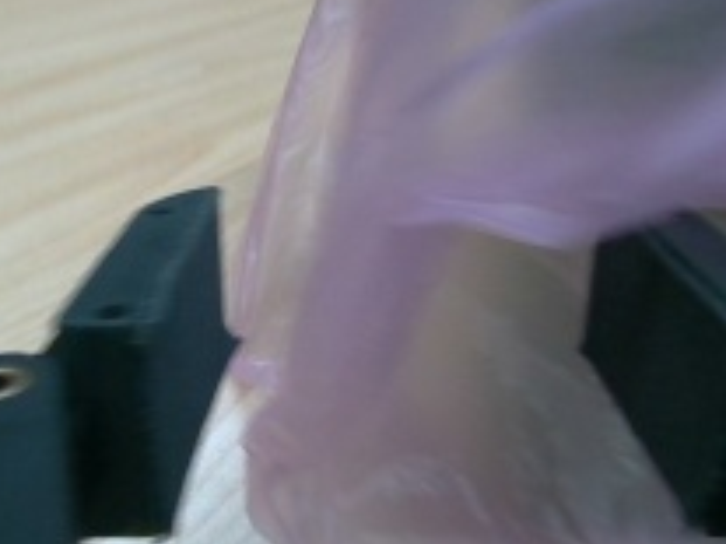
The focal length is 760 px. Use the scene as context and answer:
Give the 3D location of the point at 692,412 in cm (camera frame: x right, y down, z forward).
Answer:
(3.5, 1.5, 8.1)

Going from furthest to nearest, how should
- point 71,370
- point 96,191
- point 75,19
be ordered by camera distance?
point 75,19 → point 96,191 → point 71,370

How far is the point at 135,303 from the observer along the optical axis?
78 mm

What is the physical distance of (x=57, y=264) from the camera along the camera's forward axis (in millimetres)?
283

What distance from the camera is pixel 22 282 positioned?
0.27m

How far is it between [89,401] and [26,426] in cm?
1.1

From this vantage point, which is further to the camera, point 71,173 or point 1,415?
point 71,173

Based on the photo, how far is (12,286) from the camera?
0.27 meters

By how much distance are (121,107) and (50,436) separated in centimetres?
32.8

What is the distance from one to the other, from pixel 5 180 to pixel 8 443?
0.29 meters

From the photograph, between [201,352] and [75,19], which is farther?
[75,19]

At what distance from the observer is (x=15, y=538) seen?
54 millimetres

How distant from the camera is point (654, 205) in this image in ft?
0.32

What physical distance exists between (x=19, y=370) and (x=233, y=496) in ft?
0.52

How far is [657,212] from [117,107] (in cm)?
31.8

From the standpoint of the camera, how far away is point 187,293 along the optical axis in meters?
0.09

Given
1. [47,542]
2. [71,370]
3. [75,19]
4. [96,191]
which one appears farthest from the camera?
[75,19]

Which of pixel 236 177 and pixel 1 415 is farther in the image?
pixel 236 177

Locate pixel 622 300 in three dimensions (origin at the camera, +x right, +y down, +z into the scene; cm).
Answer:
(3.3, 0.4, 9.8)

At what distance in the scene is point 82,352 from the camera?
0.246 ft

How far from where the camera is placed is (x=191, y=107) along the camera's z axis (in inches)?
14.58

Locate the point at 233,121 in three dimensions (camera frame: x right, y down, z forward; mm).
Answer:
(-63, -73, 365)
